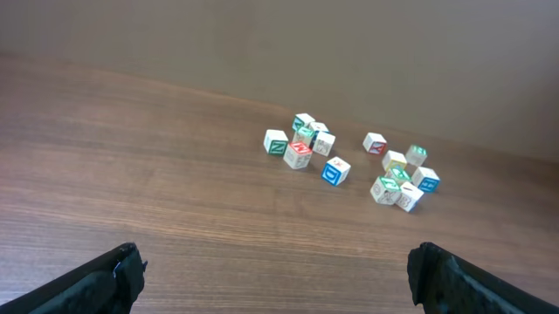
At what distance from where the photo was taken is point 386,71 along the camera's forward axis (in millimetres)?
599

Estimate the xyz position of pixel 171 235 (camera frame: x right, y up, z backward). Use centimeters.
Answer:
(-11.4, -8.2, -29.4)

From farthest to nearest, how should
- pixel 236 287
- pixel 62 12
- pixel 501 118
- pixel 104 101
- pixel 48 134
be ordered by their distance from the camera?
1. pixel 501 118
2. pixel 62 12
3. pixel 104 101
4. pixel 48 134
5. pixel 236 287

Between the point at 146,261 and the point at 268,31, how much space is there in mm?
449

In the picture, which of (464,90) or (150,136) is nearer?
(150,136)

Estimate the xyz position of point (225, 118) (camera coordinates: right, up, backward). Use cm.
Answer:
(-10.0, 7.2, -52.0)

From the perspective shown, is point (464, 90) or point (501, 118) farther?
point (501, 118)

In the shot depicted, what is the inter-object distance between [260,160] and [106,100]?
0.918ft

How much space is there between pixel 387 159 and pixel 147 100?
0.444 metres

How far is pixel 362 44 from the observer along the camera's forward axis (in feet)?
1.849

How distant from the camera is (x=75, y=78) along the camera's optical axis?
0.504 meters

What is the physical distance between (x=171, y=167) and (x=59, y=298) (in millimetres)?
333

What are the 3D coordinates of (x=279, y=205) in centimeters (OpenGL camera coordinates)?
(-0.2, -6.3, -37.2)

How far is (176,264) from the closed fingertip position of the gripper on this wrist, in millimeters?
214

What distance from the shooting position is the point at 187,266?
0.272m

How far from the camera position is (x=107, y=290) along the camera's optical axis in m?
0.078

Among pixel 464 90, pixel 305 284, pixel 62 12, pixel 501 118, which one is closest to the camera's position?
pixel 305 284

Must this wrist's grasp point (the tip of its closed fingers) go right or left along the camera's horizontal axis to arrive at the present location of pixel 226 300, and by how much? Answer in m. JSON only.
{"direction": "left", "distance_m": 0.048}

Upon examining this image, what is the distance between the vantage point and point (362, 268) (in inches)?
12.74

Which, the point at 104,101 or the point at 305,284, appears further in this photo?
the point at 104,101

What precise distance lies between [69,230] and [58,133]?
0.578 ft

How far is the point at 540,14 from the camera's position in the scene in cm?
54.7

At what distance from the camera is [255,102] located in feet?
1.994

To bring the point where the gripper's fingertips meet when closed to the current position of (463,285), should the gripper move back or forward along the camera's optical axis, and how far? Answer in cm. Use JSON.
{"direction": "back", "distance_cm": 2.4}

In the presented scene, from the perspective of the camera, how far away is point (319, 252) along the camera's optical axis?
32.6cm

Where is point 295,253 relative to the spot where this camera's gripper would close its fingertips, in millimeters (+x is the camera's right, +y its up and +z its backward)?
(18, -74, -221)

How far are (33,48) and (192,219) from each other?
51.1 centimetres
